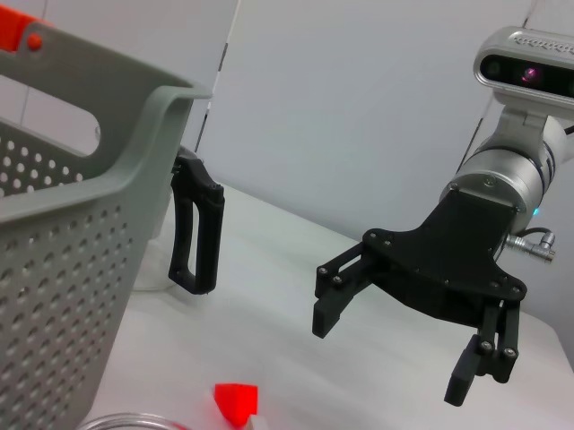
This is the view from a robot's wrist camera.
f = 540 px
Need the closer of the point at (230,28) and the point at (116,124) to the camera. point at (116,124)
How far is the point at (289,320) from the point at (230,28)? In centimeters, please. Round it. 51
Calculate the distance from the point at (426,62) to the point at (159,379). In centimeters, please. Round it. 60
